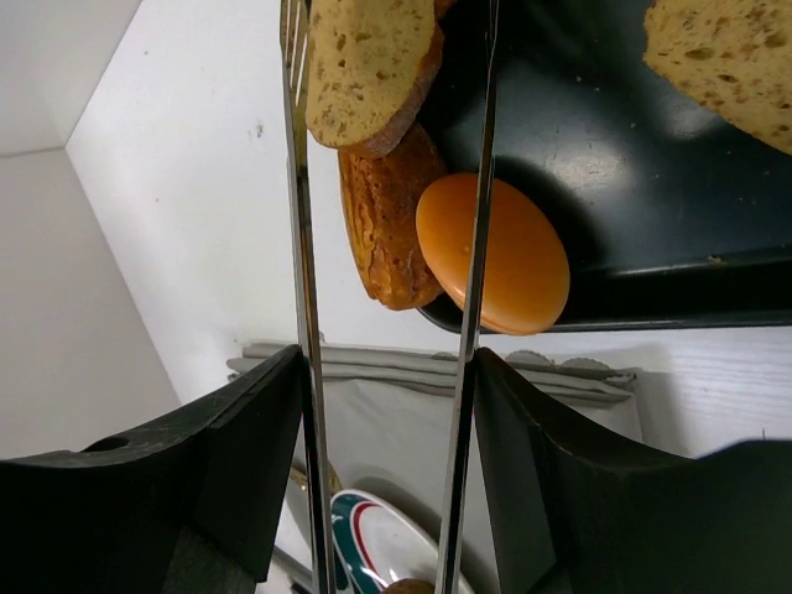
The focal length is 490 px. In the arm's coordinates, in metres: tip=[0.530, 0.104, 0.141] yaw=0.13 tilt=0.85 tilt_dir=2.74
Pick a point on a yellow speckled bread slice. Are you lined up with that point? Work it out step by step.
Yellow speckled bread slice: pixel (722, 50)
Going straight down, the gripper lands at: (529, 277)
Error right in the image ~ 0.046 m
Error up in the image ~ 0.084 m
Image right, in the arm's axes = (cos(yaw), sin(yaw)) = (cos(0.13), sin(0.13)) = (0.992, 0.130)
Image up, in the arm's axes = (-sin(yaw), cos(yaw)) = (-0.130, 0.992)
Move = error right * image right + error up * image up = 0.046 * (0.992, 0.130) + 0.084 * (-0.130, 0.992) = (0.035, 0.089) m
Target = tip + move = (0.530, 0.104) + (0.035, 0.089) = (0.565, 0.193) m
Length of the move = sqrt(0.035**2 + 0.089**2) = 0.096 m
Lined up (within 0.02 m)? 0.096 >= 0.02, so no
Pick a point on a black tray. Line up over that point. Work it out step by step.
Black tray: pixel (666, 204)
Going straight down, the gripper lands at: (529, 277)
Error right in the image ~ 0.034 m
Error up in the image ~ 0.030 m
Image right, in the arm's axes = (cos(yaw), sin(yaw)) = (cos(0.13), sin(0.13)) = (0.992, 0.130)
Image up, in the arm's axes = (-sin(yaw), cos(yaw)) = (-0.130, 0.992)
Move = error right * image right + error up * image up = 0.034 * (0.992, 0.130) + 0.030 * (-0.130, 0.992) = (0.030, 0.034) m
Target = tip + move = (0.530, 0.104) + (0.030, 0.034) = (0.560, 0.138) m
Length of the move = sqrt(0.030**2 + 0.034**2) = 0.045 m
Lined up to begin with (within 0.02 m)? 0.045 >= 0.02, so no
